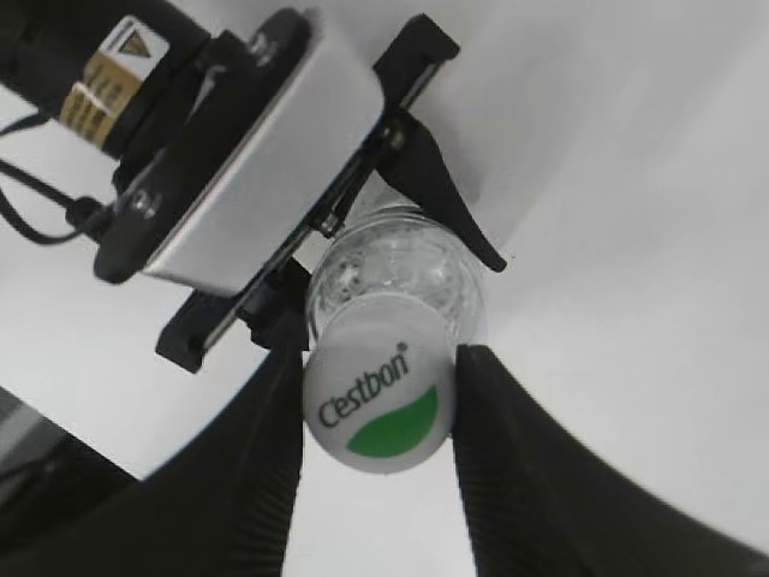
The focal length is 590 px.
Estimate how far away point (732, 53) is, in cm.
26.1
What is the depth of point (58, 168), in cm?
29.5
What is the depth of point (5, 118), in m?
0.290
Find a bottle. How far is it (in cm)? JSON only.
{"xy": [393, 303], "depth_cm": 12.2}
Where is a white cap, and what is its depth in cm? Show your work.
Location: (380, 387)
Edge pixels: (380, 295), (380, 473)
Size in the image = 473 − 295 = 178 px
Actual size ≈ 3.5 cm
Depth = focal length × actual size / size in the image = 590 × 3.5 / 178 = 11.6 cm
